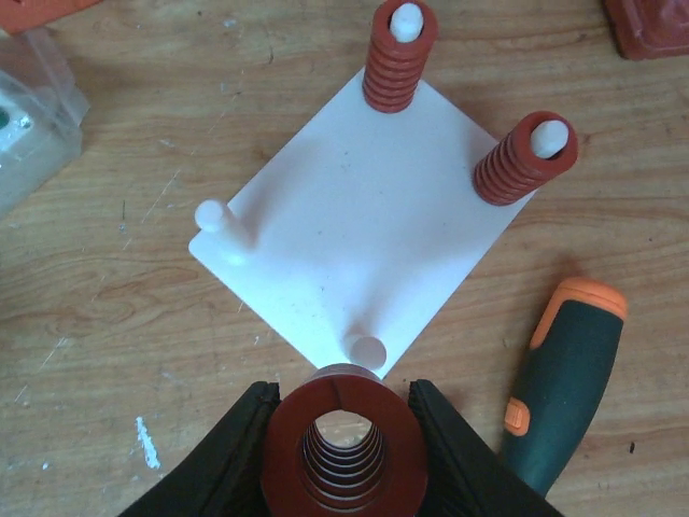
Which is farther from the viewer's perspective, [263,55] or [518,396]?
[263,55]

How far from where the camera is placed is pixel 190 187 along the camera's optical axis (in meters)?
0.24

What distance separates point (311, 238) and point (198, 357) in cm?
8.6

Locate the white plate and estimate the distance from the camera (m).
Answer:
[356, 248], 0.220 m

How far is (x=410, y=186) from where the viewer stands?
0.23 metres

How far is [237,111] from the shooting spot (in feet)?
0.81

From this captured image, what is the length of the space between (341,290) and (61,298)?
0.15 meters

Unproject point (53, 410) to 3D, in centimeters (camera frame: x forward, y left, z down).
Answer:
(21.1, 14.7, 7.9)

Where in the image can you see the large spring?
(345, 436)

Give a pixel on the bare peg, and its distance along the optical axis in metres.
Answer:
(365, 352), 0.155 metres

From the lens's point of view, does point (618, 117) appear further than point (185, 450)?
Yes

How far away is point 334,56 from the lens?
25.6 centimetres

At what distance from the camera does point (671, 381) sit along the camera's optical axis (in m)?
0.23

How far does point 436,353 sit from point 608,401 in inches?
3.91

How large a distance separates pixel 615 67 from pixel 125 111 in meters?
0.31

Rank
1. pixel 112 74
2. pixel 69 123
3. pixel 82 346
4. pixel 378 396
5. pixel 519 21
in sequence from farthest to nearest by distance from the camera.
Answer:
1. pixel 519 21
2. pixel 112 74
3. pixel 82 346
4. pixel 69 123
5. pixel 378 396

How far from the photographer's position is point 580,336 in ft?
0.65

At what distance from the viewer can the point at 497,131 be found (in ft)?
0.83

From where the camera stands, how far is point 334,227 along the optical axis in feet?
0.73

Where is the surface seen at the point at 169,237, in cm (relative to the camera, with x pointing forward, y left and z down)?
(23.1, 9.5, -1.0)
